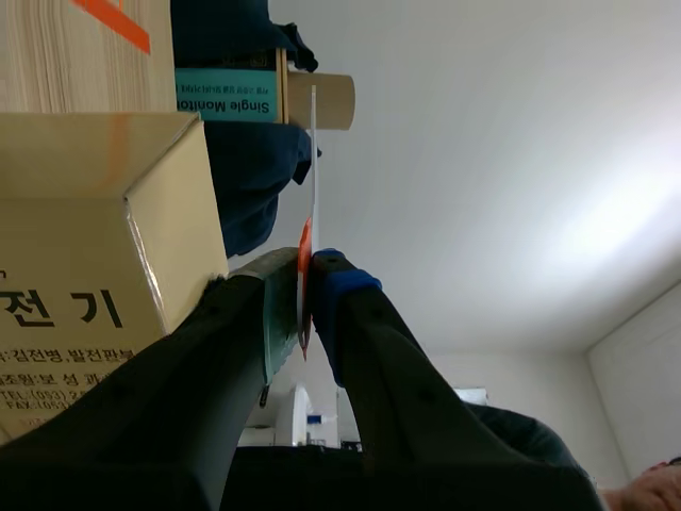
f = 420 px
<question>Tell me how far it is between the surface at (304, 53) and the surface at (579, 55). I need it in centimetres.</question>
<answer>79.1 cm.</answer>
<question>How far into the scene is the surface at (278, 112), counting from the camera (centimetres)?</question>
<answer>56.6 cm.</answer>
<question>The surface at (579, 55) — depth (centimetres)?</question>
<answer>102.4 cm.</answer>
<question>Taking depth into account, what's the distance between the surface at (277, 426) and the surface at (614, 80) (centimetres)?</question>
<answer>205.8 cm.</answer>
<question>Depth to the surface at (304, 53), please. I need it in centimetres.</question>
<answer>60.6 cm.</answer>
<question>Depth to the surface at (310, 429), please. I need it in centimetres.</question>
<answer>242.1 cm.</answer>
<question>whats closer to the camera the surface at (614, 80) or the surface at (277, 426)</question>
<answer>The surface at (614, 80).</answer>
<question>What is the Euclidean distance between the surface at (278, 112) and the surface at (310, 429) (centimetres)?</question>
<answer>222.6 cm.</answer>
